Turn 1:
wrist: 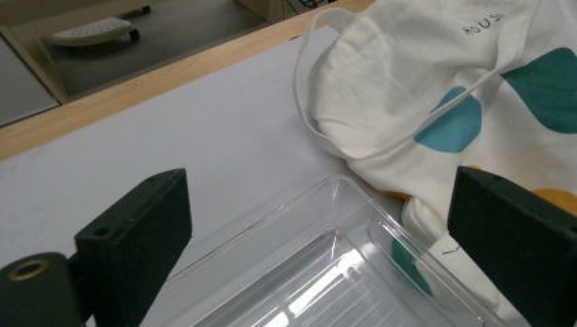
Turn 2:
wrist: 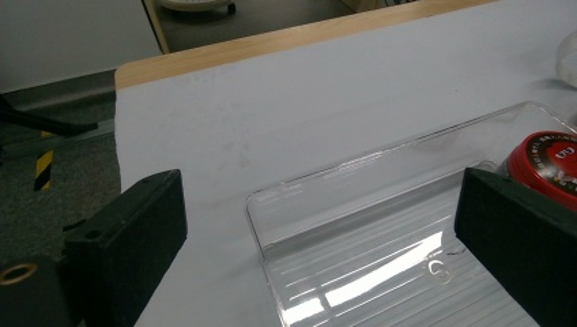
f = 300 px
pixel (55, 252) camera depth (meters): 0.856
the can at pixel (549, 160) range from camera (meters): 0.200
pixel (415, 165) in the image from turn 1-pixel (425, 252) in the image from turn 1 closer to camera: pixel (425, 252) in the image from turn 1
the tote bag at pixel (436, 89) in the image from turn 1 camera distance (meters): 0.276
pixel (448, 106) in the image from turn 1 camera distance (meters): 0.240
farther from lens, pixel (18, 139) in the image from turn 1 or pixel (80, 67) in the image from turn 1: pixel (80, 67) in the image from turn 1
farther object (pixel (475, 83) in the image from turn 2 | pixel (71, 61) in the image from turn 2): pixel (71, 61) in the image from turn 2
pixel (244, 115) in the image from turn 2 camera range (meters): 0.348
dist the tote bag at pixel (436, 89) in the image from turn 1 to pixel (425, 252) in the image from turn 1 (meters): 0.174
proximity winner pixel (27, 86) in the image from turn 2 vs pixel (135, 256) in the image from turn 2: pixel (135, 256) in the image from turn 2
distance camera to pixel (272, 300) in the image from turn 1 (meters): 0.223
